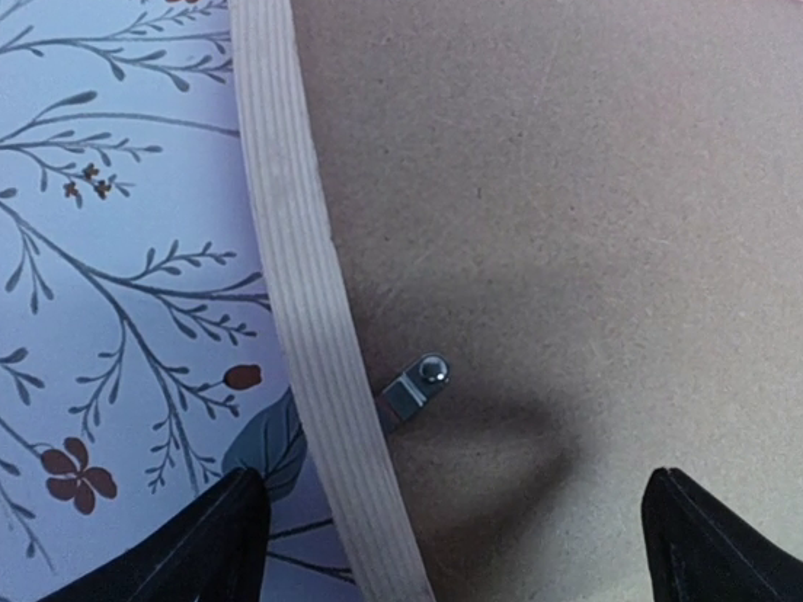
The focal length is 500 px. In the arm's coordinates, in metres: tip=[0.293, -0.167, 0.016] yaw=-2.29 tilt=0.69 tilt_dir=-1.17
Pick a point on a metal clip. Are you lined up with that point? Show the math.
Metal clip: pixel (424, 380)
Spot straight below the gripper: (434, 482)
Offset right in the picture ~ -0.003 m
Offset up in the picture ~ 0.025 m
Picture right, in the arm's axes = (cos(yaw), sin(yaw)) = (cos(-2.29), sin(-2.29)) = (-0.659, -0.752)
Picture up, in the arm's axes = (-sin(yaw), cos(yaw)) = (0.752, -0.659)
Move = offset right * picture right + offset up * picture up = -0.003 * (-0.659, -0.752) + 0.025 * (0.752, -0.659) = (0.021, -0.014) m
New position = tip + move = (0.293, -0.167) + (0.021, -0.014) = (0.314, -0.181) m
Length of the move = sqrt(0.021**2 + (-0.014)**2) = 0.025 m
Lined up (within 0.02 m)? 0.025 >= 0.02, so no
